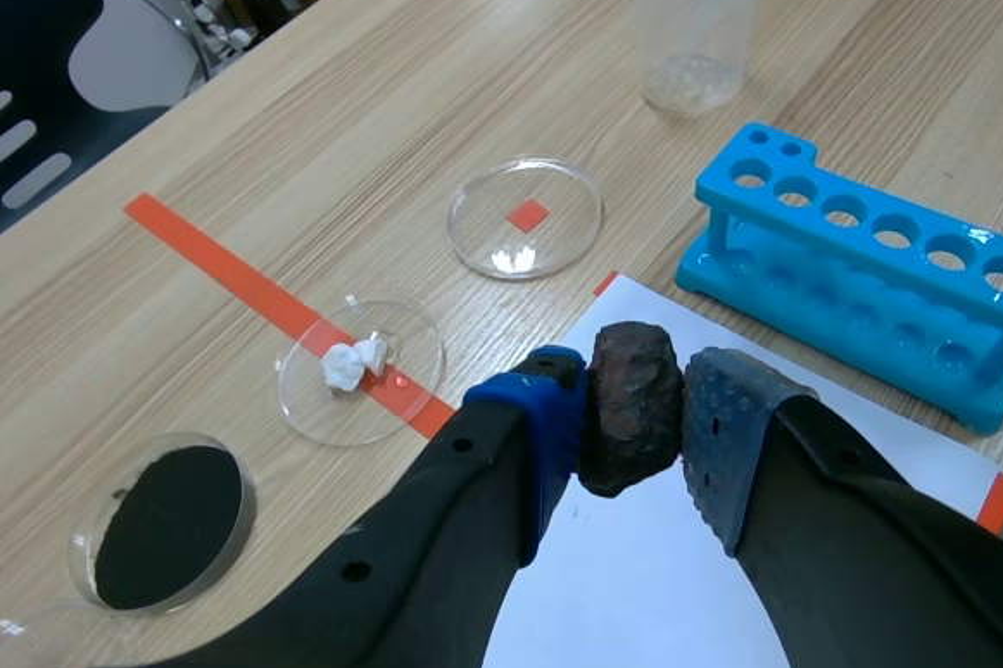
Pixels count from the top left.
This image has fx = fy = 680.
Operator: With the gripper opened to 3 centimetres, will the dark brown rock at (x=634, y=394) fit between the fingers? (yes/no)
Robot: yes
